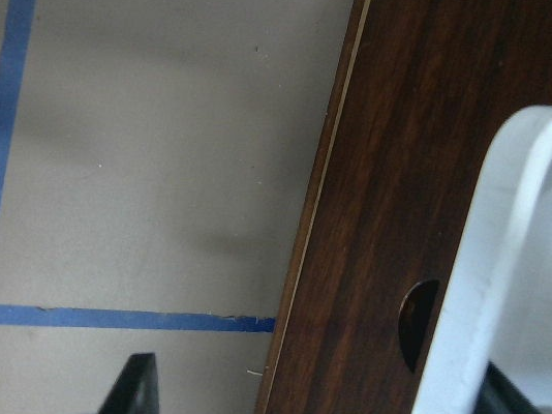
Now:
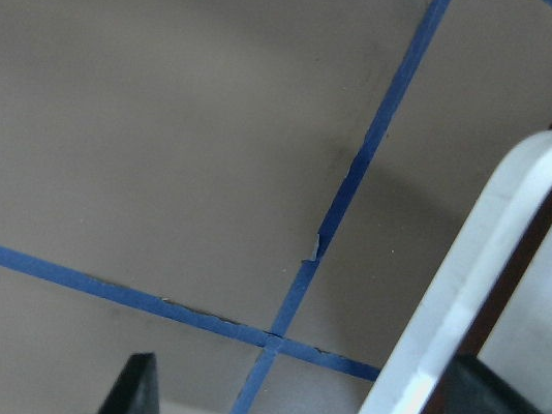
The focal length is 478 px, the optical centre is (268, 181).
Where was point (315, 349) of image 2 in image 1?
[36, 308]
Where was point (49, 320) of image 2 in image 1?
out of view
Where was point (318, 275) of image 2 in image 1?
[5, 215]
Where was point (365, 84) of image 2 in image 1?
out of view
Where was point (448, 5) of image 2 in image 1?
out of view
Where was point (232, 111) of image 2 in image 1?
out of view
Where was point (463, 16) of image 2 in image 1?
out of view
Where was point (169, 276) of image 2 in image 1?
out of view
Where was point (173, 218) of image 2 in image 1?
out of view
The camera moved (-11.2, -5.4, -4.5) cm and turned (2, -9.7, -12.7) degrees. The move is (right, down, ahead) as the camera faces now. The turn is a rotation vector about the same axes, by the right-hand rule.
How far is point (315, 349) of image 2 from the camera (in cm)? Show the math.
Same point in image 1: (36, 308)
Lens distortion: small
Corrected for the turn = (36, 308) rotated by (-2, 9.7, 12.7) degrees = (105, 274)
Shift in x = 105 - 315 = -210 px
Pixels from centre = 105 - 268 = -163 px
Depth = (focal length * move right - pixels from centre * move ahead) / shift = (478 * (-11.2) - (-163) * (-4.5)) / (-210) = (-5353.6 - 733.5) / (-210) = -6087.1 / (-210) = 29.0 cm
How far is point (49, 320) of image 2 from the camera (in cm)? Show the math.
Same point in image 1: out of view, so can't triangulate
Estimated depth ≈ 25.3 cm
